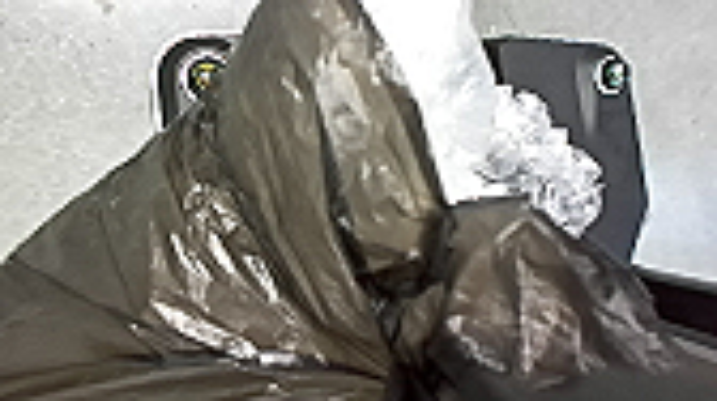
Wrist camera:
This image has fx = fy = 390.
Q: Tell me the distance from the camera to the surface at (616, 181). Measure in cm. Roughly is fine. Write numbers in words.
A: Fifty-five centimetres
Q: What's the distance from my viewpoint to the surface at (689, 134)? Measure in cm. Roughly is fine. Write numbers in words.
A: One hundred six centimetres
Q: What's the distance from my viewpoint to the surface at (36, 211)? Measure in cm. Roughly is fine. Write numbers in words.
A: Sixty-one centimetres
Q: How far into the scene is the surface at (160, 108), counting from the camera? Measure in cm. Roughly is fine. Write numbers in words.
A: Forty-one centimetres
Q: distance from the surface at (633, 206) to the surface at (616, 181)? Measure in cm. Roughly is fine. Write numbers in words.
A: Five centimetres
